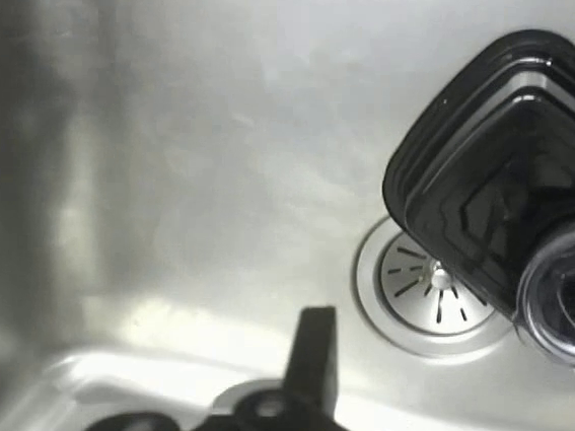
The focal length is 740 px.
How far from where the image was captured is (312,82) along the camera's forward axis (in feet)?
1.441

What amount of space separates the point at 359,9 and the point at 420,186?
0.336ft

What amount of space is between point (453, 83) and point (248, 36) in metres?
0.120

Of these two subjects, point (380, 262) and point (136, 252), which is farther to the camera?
point (136, 252)

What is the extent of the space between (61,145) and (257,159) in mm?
129

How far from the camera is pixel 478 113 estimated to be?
38.6cm

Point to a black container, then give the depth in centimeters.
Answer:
(559, 171), 37.1 centimeters

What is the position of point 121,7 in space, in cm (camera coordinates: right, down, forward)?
(-9.3, -11.9, 45.4)

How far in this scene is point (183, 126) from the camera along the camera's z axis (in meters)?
0.475

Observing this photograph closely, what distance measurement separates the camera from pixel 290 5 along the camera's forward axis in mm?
424

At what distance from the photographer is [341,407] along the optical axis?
0.529 metres

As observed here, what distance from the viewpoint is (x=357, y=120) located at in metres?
0.440

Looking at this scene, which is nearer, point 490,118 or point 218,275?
point 490,118

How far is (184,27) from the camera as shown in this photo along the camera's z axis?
1.470 ft

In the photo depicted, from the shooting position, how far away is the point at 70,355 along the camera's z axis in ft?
1.867

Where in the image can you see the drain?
[432,287]

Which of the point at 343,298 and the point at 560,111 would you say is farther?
the point at 343,298

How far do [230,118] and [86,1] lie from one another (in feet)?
0.338

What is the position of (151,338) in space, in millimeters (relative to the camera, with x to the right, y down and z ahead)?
(-96, 89, 556)
